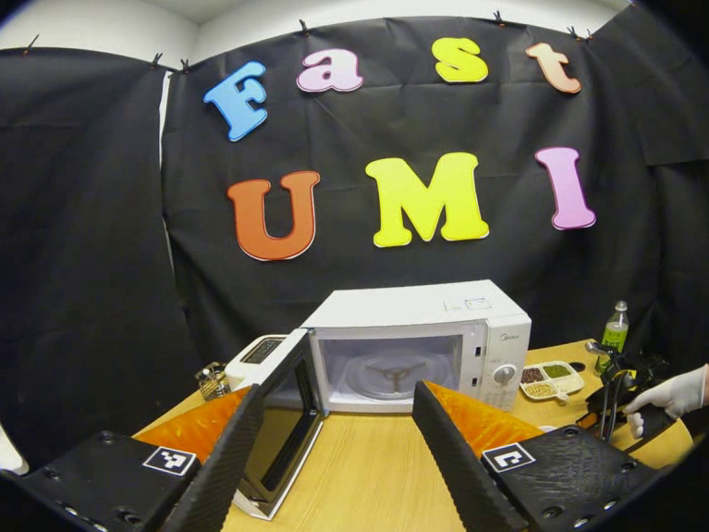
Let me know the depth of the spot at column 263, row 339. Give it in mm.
630
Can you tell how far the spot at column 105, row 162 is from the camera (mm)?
629
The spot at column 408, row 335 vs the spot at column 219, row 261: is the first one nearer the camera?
yes
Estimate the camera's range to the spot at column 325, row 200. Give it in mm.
829
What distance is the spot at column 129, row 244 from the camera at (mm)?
723
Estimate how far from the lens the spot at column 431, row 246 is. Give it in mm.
812
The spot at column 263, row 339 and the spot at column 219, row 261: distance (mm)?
380
